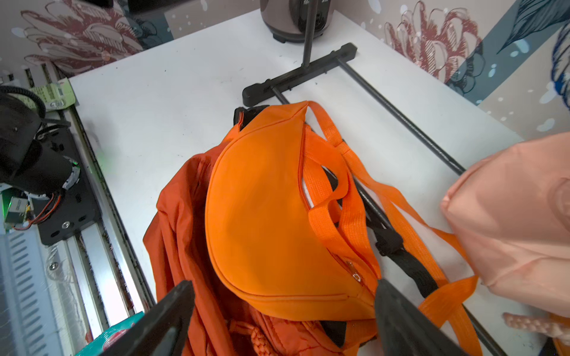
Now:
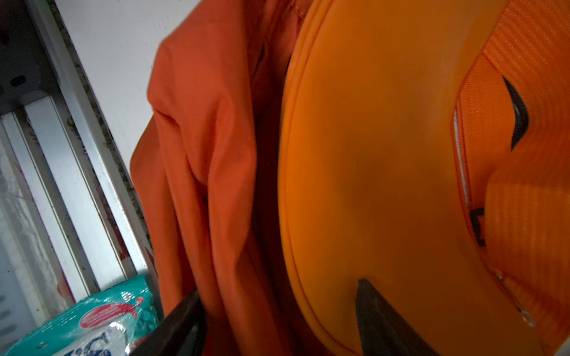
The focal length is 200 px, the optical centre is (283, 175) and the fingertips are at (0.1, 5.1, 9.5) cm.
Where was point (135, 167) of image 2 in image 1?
[147, 240]
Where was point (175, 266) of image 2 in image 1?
[166, 275]
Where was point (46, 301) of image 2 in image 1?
[76, 348]
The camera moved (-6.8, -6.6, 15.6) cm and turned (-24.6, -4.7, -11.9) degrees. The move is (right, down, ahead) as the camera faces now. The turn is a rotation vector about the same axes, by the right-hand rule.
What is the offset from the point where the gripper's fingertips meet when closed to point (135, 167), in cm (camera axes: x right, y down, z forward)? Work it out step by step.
In image 1: (147, 240)
Lens distortion: small, but non-square pixels can throw off triangulation
Depth: about 10.7 cm
Right of the camera = (x - centre x) * depth / focal length = (135 - 283) * 10.7 / 200 = -7.9 cm
Down from the camera = (y - centre y) * depth / focal length = (167 - 175) * 10.7 / 200 = -0.4 cm
From the fingertips = (right, down, depth) - fingertips = (-7.9, -0.4, 10.7) - (0.1, 5.1, 9.5) = (-8.0, -5.5, 1.2) cm
Would the fingertips close on that exact spot? no
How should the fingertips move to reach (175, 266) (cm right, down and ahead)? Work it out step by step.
In image 1: (166, 275)
Lens distortion: small, but non-square pixels can throw off triangulation
Depth: about 9.4 cm
Right of the camera: about -5.0 cm
Down from the camera: about 4.0 cm
From the fingertips = (right, down, depth) - fingertips = (-5.0, 4.0, 9.4) - (0.1, 5.1, 9.5) = (-5.1, -1.1, -0.1) cm
Would the fingertips close on that exact spot? no
